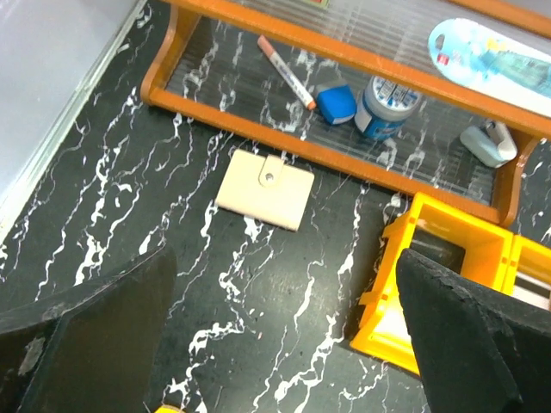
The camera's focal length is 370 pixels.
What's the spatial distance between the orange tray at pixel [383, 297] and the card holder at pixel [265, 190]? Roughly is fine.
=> Best guess: 183 mm.
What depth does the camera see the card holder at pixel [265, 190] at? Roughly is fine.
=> That's 453 mm.
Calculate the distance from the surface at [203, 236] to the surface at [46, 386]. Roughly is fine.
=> Looks like 379 mm.
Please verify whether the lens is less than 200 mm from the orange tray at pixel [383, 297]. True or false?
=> False.
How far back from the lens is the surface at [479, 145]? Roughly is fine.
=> It's about 473 mm away.
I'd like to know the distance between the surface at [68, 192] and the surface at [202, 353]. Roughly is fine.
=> Estimated: 247 mm.
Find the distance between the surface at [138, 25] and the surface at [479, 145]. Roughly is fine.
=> It comes to 492 mm.
